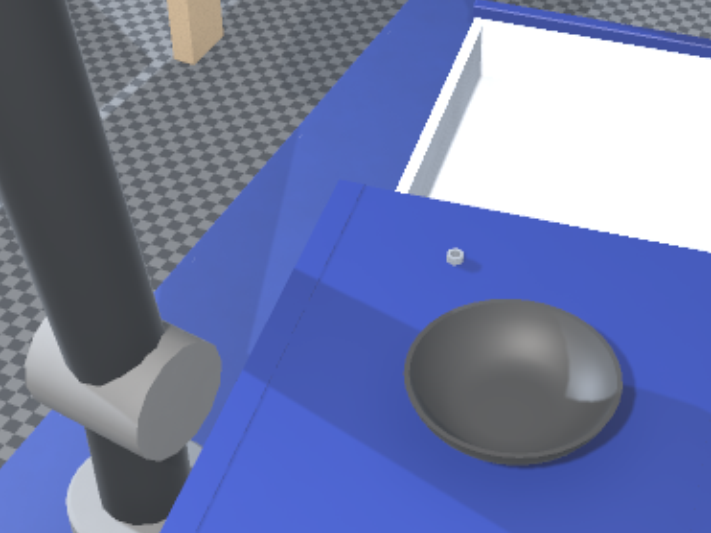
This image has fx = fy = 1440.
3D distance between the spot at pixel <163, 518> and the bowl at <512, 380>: 41.4 cm
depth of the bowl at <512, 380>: 80.5 cm
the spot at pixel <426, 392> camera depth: 78.5 cm
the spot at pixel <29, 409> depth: 249.4 cm
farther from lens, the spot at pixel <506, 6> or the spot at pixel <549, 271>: the spot at pixel <506, 6>
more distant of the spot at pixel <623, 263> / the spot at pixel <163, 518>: the spot at pixel <163, 518>
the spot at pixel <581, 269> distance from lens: 87.9 cm
